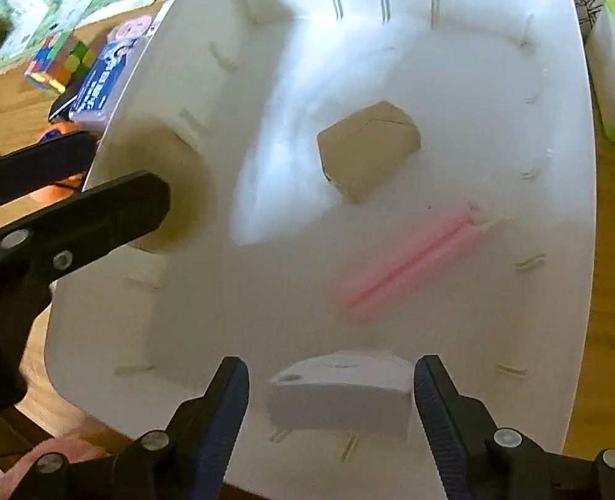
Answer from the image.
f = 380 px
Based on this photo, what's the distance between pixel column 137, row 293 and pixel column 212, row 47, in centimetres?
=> about 18.1 cm
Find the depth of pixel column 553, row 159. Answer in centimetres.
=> about 16.9 cm
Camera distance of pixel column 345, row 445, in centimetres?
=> about 17.9 cm
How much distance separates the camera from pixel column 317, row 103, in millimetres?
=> about 253 mm
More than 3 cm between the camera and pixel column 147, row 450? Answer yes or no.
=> yes
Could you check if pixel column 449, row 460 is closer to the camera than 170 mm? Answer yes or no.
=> yes
